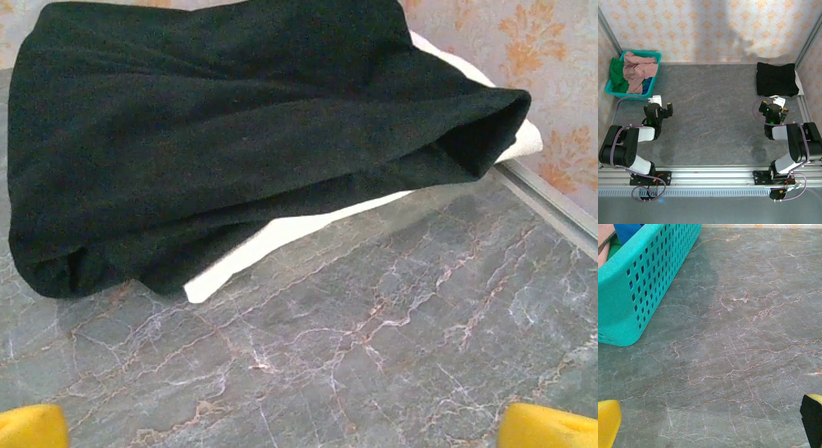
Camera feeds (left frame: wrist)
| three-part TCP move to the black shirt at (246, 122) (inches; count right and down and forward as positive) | -0.7, -1.6, +5.7 |
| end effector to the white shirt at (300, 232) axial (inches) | 5.2 |
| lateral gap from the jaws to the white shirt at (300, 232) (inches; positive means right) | +0.3 |
